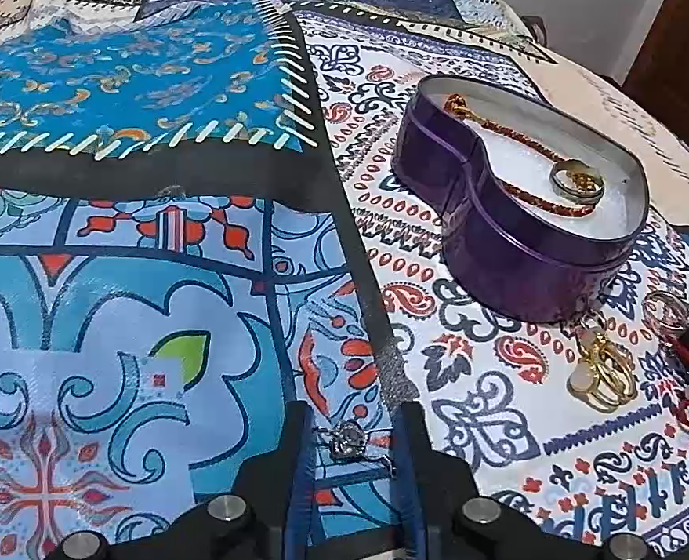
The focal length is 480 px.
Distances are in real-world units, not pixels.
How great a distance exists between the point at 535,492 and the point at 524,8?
1.979 meters

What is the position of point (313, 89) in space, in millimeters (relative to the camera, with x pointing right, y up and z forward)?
(-15, 91, 216)

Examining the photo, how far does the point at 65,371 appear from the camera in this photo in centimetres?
10.2

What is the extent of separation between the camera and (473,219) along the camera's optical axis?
0.137 meters

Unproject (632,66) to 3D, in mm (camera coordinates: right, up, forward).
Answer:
(1350, 1028, 1824)

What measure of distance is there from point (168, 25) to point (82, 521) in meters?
0.316

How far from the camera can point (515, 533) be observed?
69mm

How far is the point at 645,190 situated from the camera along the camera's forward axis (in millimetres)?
155

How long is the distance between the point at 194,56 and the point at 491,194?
201 mm

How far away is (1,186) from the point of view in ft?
0.429

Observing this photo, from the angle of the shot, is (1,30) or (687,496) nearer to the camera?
(687,496)

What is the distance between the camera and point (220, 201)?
0.153 metres

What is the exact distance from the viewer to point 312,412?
0.114m

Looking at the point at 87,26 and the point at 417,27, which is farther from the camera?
the point at 87,26

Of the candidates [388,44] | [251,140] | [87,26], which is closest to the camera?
[251,140]

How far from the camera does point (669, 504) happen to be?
0.341ft

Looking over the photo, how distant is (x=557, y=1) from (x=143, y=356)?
81.78 inches

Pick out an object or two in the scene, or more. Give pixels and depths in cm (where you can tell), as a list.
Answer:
- braided red-gold bracelet [536, 184]
- ring [576, 182]
- small silver pendant [348, 440]: 12.1 cm
- patchwork bedspread [59, 294]: 11.1 cm
